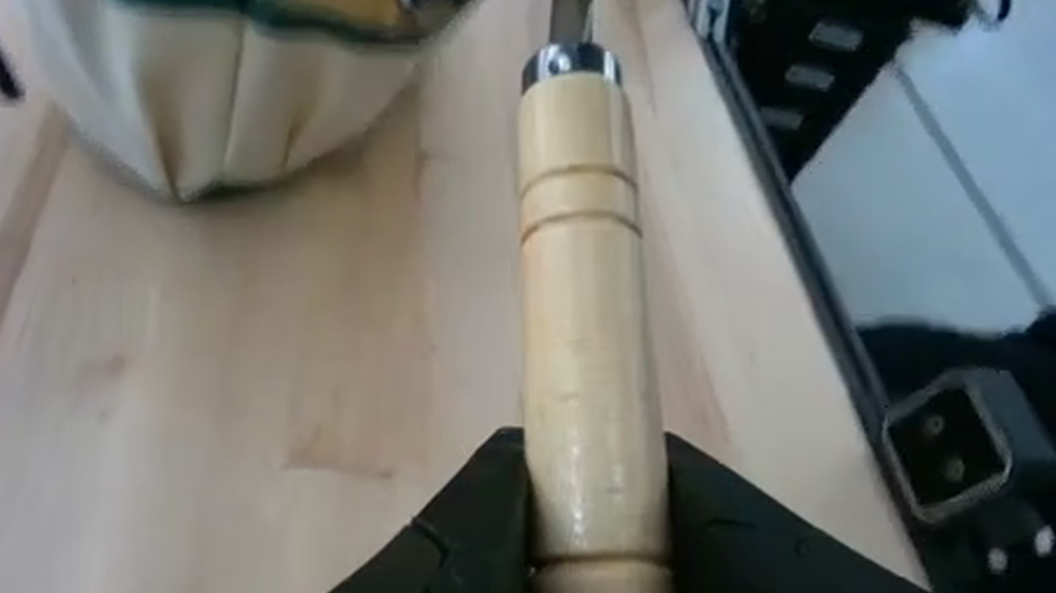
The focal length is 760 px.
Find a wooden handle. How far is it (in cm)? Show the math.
Pixel: (593, 432)
Opposite edges: (524, 413), (655, 407)
Apparent size = √((655 − 524)² + (413 − 407)²) = 131 px
True size ≈ 1.6 cm
Distance = focal length × true size ÷ apparent size = 760 × 1.6 ÷ 131 = 9.3 cm
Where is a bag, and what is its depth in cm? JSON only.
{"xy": [240, 19], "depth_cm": 21.8}
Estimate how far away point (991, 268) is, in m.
1.996
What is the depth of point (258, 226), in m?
0.301
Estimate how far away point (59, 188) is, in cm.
28.3
